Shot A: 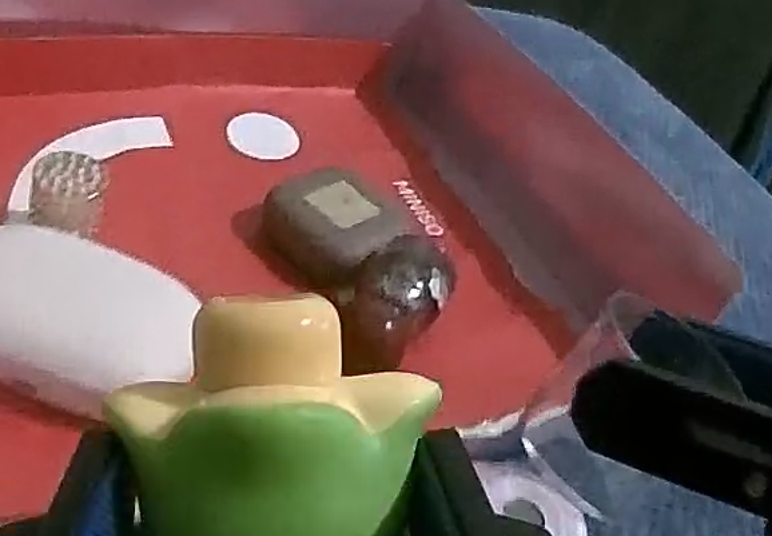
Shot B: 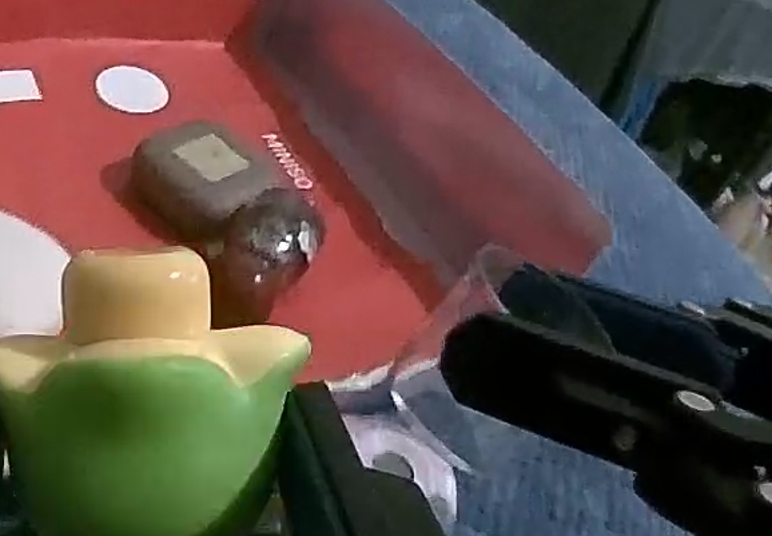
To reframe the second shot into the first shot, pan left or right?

left

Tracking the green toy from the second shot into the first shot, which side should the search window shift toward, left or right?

right

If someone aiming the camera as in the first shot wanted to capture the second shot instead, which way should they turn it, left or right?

right

